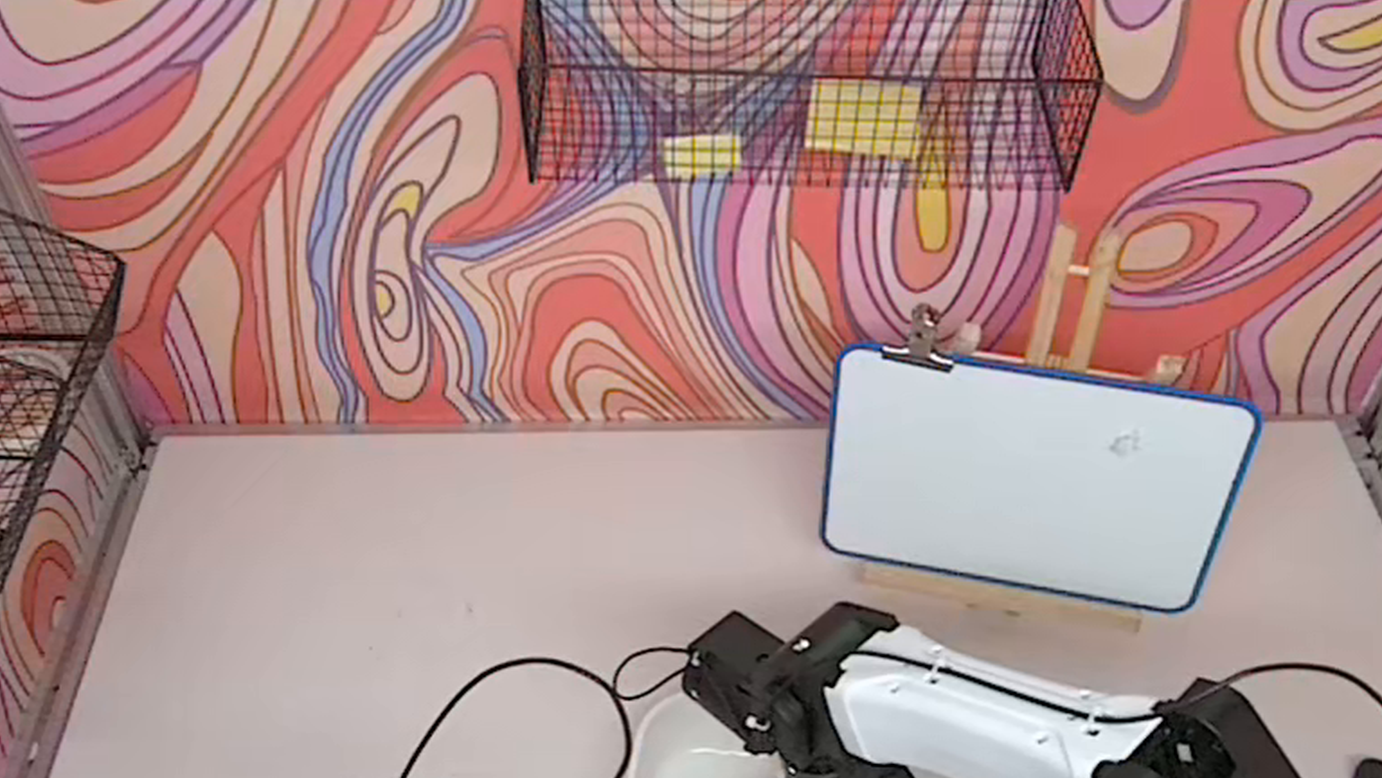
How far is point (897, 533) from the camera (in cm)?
107.6
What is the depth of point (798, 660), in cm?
73.6
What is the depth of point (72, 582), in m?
1.18
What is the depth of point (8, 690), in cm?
106.9
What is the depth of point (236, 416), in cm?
125.8
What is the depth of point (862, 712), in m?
0.69
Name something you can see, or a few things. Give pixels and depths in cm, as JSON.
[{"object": "small whiteboard blue frame", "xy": [904, 447], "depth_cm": 101.0}]
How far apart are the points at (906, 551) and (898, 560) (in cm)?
1.0
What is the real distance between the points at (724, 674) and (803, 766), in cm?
9.0
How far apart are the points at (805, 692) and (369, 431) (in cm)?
68.0
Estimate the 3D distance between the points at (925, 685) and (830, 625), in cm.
10.0
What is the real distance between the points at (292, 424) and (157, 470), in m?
0.13
